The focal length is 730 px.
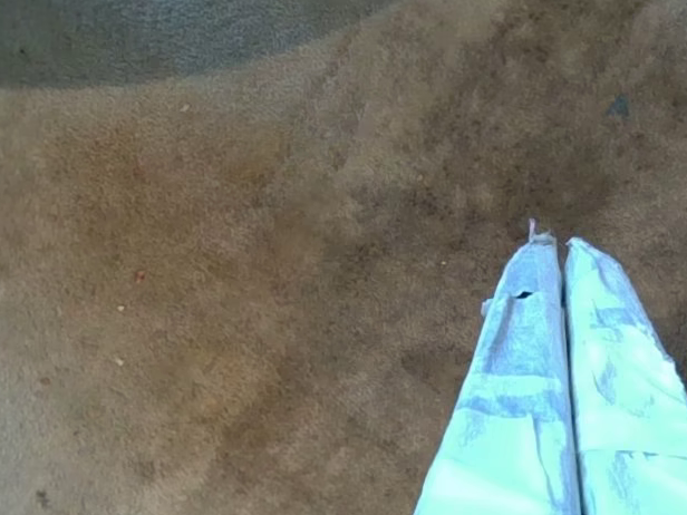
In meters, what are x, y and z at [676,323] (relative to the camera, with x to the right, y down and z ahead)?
(0.249, 0.049, 0.505)

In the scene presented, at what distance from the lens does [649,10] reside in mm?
467

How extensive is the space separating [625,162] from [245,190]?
27.7 cm

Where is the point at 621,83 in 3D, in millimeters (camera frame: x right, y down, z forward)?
(192, -122, 481)

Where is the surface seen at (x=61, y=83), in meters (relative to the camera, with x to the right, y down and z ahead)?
(-0.196, -0.124, 0.575)

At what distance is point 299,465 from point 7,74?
36.4 centimetres

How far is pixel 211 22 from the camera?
54.0 cm

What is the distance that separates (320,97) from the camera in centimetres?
53.2

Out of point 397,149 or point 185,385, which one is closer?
point 397,149

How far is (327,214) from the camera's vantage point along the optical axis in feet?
1.80

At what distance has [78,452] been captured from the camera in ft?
2.12

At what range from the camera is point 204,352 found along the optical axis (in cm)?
59.7

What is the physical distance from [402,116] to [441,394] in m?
0.21

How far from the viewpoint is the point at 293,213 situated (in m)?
0.56

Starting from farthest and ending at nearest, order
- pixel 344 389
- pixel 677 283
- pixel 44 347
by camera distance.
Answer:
pixel 44 347
pixel 344 389
pixel 677 283

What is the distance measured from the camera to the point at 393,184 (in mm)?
534

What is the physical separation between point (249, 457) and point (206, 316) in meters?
0.12

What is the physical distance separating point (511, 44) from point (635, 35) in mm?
85

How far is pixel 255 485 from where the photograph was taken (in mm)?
619

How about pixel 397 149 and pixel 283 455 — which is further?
pixel 283 455

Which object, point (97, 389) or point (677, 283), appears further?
point (97, 389)

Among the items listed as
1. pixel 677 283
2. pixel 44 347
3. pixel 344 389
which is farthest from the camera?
pixel 44 347

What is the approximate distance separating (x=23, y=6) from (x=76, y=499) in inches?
15.53
